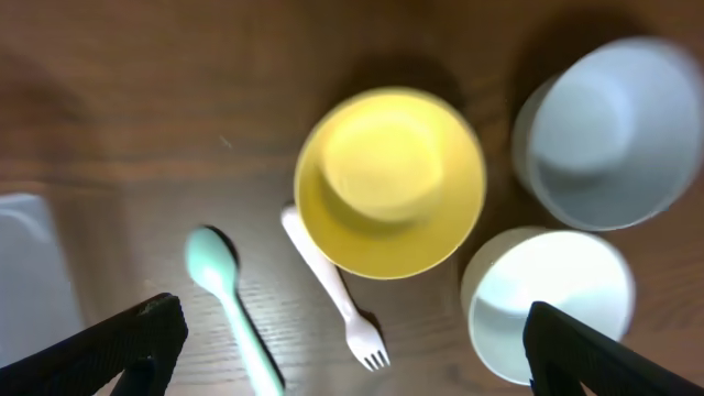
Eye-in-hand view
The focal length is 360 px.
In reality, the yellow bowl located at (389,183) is 121 millimeters wide.
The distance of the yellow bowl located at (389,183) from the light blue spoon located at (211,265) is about 143 millimeters.
